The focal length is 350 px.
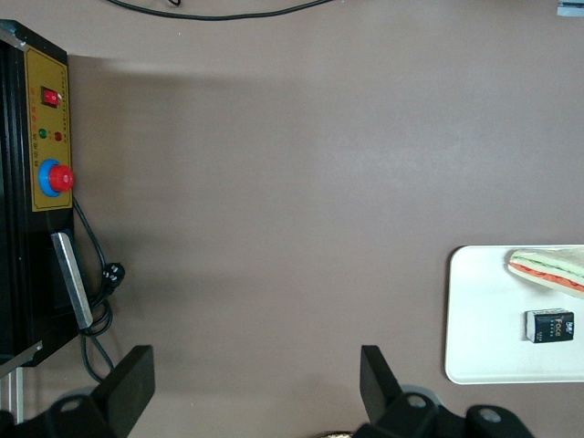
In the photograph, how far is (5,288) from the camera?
1.328ft

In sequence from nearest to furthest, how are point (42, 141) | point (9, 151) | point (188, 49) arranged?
point (9, 151)
point (42, 141)
point (188, 49)

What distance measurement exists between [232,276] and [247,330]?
0.098m

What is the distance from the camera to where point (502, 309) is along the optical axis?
61.4 cm

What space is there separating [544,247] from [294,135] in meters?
0.467

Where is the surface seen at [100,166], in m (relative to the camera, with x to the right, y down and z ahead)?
(-0.306, -0.091, 0.557)

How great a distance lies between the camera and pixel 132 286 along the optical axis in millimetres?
586

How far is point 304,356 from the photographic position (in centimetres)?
61.4

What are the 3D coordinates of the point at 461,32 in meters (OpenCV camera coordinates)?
(0.267, -0.307, 0.564)

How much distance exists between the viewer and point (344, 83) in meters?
0.564

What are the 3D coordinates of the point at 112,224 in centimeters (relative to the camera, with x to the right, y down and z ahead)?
(-29.4, 0.0, 56.9)

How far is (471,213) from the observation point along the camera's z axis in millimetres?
596

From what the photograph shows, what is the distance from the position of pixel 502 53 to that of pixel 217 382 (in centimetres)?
72.7

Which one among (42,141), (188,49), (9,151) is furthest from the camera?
(188,49)

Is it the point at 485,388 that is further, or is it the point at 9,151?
the point at 485,388

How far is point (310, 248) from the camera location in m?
0.592

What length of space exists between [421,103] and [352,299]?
0.344m

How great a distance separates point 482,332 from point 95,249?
0.671 metres

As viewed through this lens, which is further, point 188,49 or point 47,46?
point 188,49

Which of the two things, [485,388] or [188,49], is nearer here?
[188,49]

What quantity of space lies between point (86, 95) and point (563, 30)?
2.511ft

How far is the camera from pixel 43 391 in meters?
0.599

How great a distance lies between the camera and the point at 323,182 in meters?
0.580
